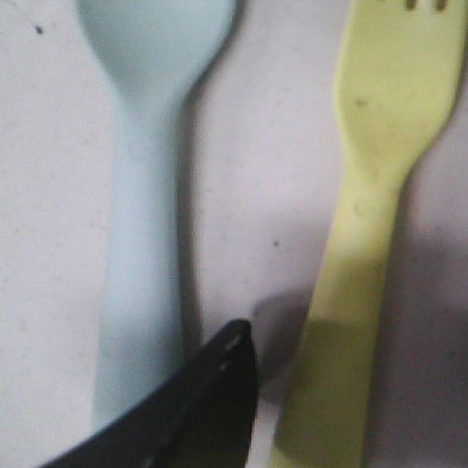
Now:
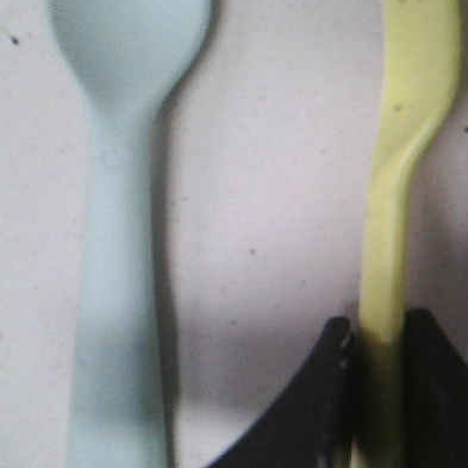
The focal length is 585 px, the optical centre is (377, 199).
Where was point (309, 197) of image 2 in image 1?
[332, 188]
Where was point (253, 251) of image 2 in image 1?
[276, 244]
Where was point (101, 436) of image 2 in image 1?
hidden
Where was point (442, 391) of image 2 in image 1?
on the gripper
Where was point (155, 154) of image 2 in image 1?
[179, 144]
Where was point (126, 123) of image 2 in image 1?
[152, 113]
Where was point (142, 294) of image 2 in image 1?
[166, 284]
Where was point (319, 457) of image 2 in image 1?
on the gripper
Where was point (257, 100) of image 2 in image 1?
[281, 91]
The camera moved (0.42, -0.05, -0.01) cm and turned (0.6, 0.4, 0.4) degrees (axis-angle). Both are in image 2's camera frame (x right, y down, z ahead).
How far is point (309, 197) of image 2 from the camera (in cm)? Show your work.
In image 1: (332, 188)
Lens distortion: small
Corrected for the turn = (332, 188) rotated by (-0.6, -0.4, -0.4) degrees = (328, 194)
Shift in x = 328 − 309 = 19 px
Pixels from centre = 328 − 377 = -49 px
Depth = (focal length × move right − pixels from centre × move ahead) / shift = (585 × 0.42 − (-49) × (-0.01)) / 19 = (245.7 − 0.49) / 19 = 245.21 / 19 = 12.9 cm
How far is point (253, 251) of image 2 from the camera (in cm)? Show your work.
In image 1: (276, 244)
Lens distortion: small
Corrected for the turn = (276, 244) rotated by (-0.6, -0.4, -0.4) degrees = (272, 251)
Shift in x = 272 − 253 = 19 px
Pixels from centre = 272 − 377 = -105 px
Depth = (focal length × move right − pixels from centre × move ahead) / shift = (585 × 0.42 − (-105) × (-0.01)) / 19 = (245.7 − 1.05) / 19 = 244.65 / 19 = 12.9 cm
